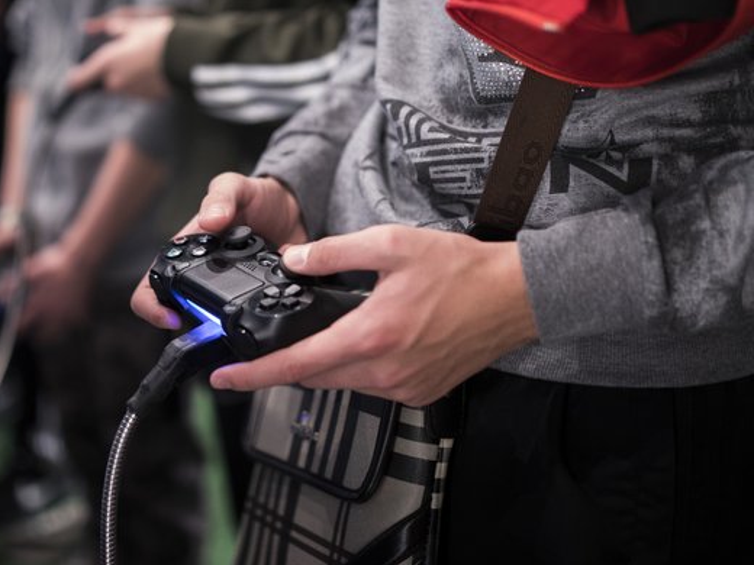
(1) the depth at the video game controller at (x=245, y=290)? In metres, please. Reply in plain English.
Solution: 1.28 m or so.
(2) Is the black cable at (x=137, y=407) more than 0.8 m from where the picture was taken? Answer yes or no.
Solution: Yes
(3) The point at (x=676, y=251): less than 0.7 m from camera? Answer yes or no.
Solution: No
(4) How far is the video game controller at (x=245, y=290) to the black cable at (x=137, y=407)? In metres, please. Reply in plain English.
Solution: Just about 0.12 m.
(5) How far is the point at (x=718, y=393) from me, looking through this camera? In metres, please. Reply in plain English.
Solution: 1.36 m.
(6) What distance is there between the point at (x=564, y=459) and the point at (x=576, y=529)? In metres, please. Reply in plain English.
Solution: The distance is about 0.05 m.
